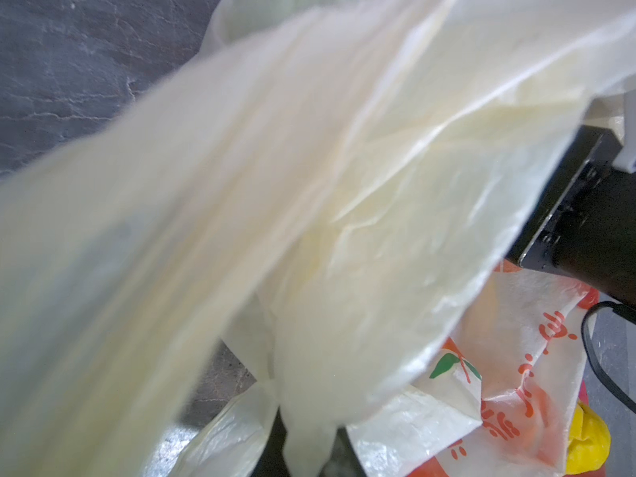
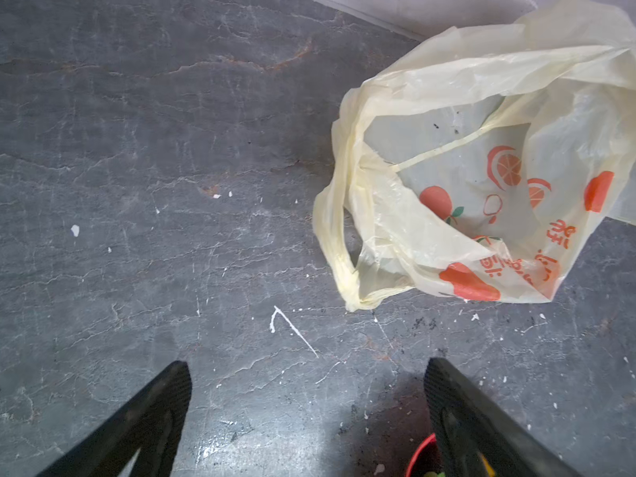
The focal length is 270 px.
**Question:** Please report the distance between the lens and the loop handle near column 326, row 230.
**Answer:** About 21.4 centimeters.

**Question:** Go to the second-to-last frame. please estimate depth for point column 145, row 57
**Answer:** About 12.7 centimeters.

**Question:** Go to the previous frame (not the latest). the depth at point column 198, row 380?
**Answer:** About 13.3 centimeters.

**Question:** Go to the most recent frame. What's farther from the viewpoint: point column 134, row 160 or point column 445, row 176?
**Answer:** Point column 445, row 176.

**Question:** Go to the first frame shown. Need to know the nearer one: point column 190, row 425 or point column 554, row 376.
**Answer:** Point column 190, row 425.

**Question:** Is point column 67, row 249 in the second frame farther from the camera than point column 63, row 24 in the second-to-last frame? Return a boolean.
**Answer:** True

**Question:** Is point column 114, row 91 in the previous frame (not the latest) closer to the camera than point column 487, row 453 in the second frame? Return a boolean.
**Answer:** False

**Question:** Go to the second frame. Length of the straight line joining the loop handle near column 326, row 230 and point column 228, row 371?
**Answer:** About 16.8 centimeters.

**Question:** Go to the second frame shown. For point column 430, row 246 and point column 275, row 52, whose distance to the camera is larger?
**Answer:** Point column 275, row 52.

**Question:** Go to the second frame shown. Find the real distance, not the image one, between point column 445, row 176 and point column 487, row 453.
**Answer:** About 35.4 centimeters.

